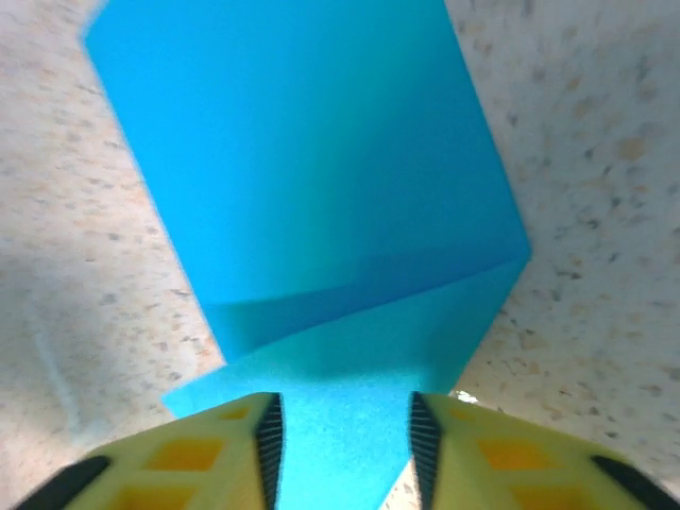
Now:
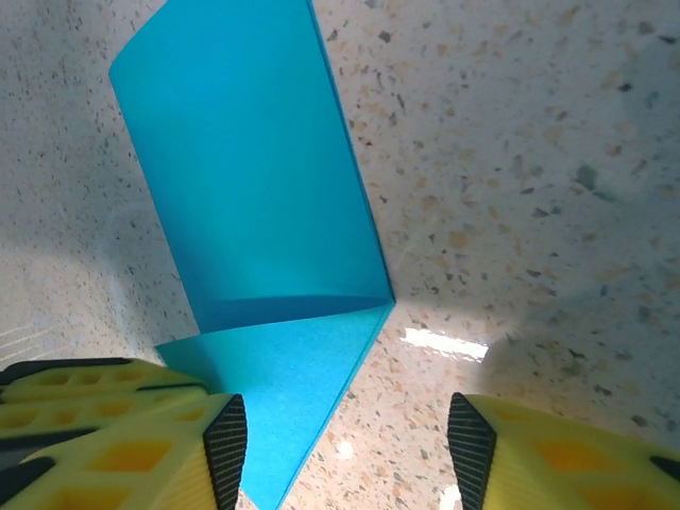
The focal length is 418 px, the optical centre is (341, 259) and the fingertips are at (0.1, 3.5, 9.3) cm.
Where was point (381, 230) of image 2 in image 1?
[509, 161]
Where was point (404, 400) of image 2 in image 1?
[542, 383]
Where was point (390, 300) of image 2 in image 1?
[523, 252]
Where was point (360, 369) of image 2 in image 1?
[474, 355]
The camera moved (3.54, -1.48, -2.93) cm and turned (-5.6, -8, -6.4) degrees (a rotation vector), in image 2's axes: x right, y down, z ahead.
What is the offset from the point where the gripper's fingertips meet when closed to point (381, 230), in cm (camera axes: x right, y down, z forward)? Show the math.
In image 1: (509, 161)
Lens distortion: small
Corrected for the turn = (509, 161) rotated by (5.6, 8, 6.4) degrees = (601, 133)
Disparity in x = 601 - 381 = 220 px
Pixels from centre = 601 - 341 = 260 px
Depth = (focal length * move right - pixels from centre * move ahead) / disparity = (418 * 3.54 - 260 * (-2.93)) / 220 = (1479.72 - (-761.8)) / 220 = 2241.52 / 220 = 10.2 cm
Right of the camera = (x - centre x) * depth / focal length = (381 - 341) * 10.2 / 418 = 1.0 cm
Down from the camera = (y - centre y) * depth / focal length = (230 - 259) * 10.2 / 418 = -0.7 cm
Offset = (right, down, depth) - fingertips = (1.0, -0.7, 10.2) - (0.1, 3.5, 9.3) = (0.9, -4.2, 0.9) cm
Would closing now pinch that exact spot? no
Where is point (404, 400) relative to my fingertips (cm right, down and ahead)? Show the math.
In image 1: (542, 383)
Lens distortion: small
Corrected for the turn = (542, 383) rotated by (5.6, 8, 6.4) degrees = (598, 373)
Disparity in x = 598 - 404 = 194 px
Pixels from centre = 598 - 341 = 257 px
Depth = (focal length * move right - pixels from centre * move ahead) / disparity = (418 * 3.54 - 257 * (-2.93)) / 194 = (1479.72 - (-753.01)) / 194 = 2232.73 / 194 = 11.5 cm
Right of the camera = (x - centre x) * depth / focal length = (404 - 341) * 11.5 / 418 = 1.7 cm
Down from the camera = (y - centre y) * depth / focal length = (400 - 259) * 11.5 / 418 = 3.9 cm
Offset = (right, down, depth) - fingertips = (1.7, 3.9, 11.5) - (0.1, 3.5, 9.3) = (1.6, 0.4, 2.2) cm
Would closing now pinch that exact spot? no
